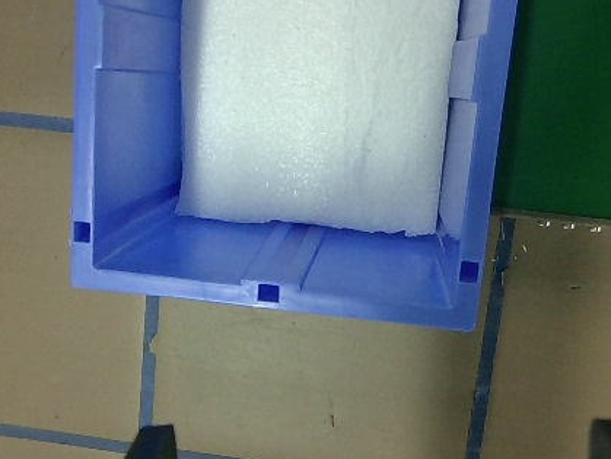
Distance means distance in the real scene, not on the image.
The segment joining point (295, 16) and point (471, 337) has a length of 24.4 centimetres.
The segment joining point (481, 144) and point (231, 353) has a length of 26.1 centimetres.
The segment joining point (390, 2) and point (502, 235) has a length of 17.0 centimetres.
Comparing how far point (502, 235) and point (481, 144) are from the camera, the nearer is point (481, 144).
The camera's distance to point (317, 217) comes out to 42.8 centimetres.
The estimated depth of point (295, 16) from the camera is 40.2 centimetres.
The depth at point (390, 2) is 39.4 centimetres.
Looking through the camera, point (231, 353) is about 48.9 centimetres away.
